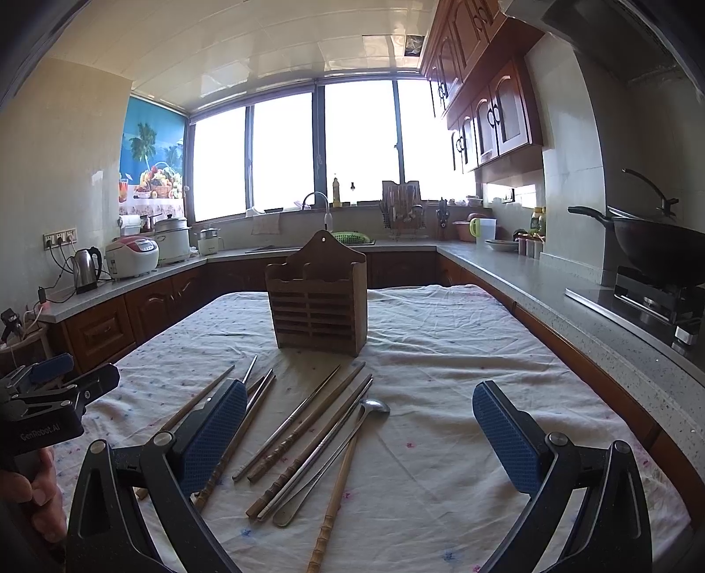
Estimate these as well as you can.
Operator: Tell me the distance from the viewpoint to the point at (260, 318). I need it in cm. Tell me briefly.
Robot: Close to 57 centimeters.
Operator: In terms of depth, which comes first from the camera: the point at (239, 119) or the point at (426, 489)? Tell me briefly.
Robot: the point at (426, 489)
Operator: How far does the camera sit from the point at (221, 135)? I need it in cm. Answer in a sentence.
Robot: The point at (221, 135) sits about 197 centimeters away.
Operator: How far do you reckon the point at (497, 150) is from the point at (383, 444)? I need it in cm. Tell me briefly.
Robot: About 131 centimeters.
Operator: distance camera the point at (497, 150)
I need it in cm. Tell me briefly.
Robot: 101 centimeters.
